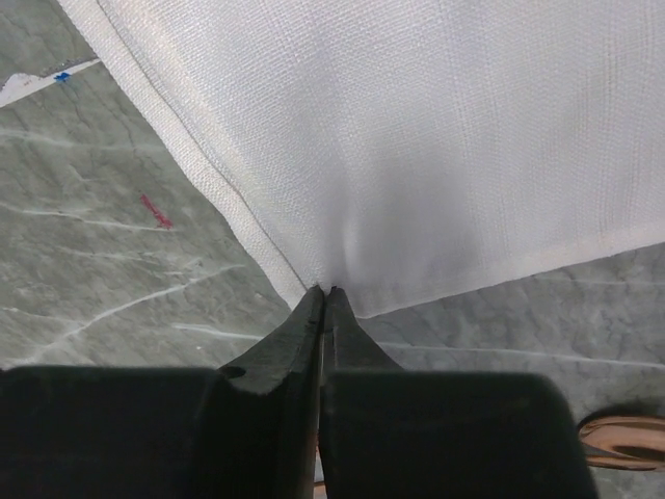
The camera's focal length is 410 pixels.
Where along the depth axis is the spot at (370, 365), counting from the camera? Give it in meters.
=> 0.079 m
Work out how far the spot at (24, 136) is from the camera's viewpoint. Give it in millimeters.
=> 127 mm
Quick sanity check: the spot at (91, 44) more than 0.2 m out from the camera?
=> No
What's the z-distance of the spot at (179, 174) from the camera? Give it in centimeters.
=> 13.1 cm
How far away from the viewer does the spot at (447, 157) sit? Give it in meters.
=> 0.122 m
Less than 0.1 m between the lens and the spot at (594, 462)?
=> No
